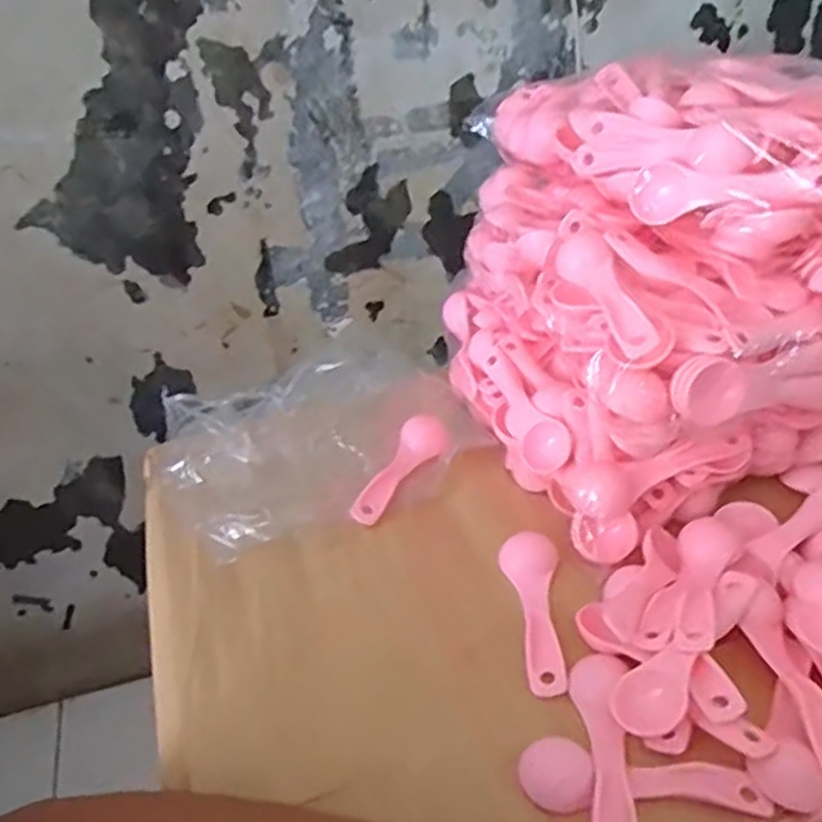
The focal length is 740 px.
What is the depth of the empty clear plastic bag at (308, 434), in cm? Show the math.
Edges: (172, 492), (455, 394)
Physical span across the view ≈ 22.8 cm
Span in the image = sqrt((455 - 172)^2 + (492 - 394)^2) = 299 px
Distance from the camera = focal length * physical span / span in the image = 740 * 22.8 / 299 = 56.4 cm
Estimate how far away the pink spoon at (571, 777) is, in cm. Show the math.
Edges: (519, 777), (751, 781)
Physical span across the view ≈ 10.7 cm
Span in the image = sqrt((751 - 519)^2 + (781 - 777)^2) = 232 px
Distance from the camera = focal length * physical span / span in the image = 740 * 10.7 / 232 = 34.1 cm
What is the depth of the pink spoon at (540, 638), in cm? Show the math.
Edges: (522, 532), (561, 695)
Physical span across the view ≈ 9.7 cm
Span in the image = sqrt((561 - 522)^2 + (695 - 532)^2) = 168 px
Distance from the camera = focal length * physical span / span in the image = 740 * 9.7 / 168 = 42.7 cm
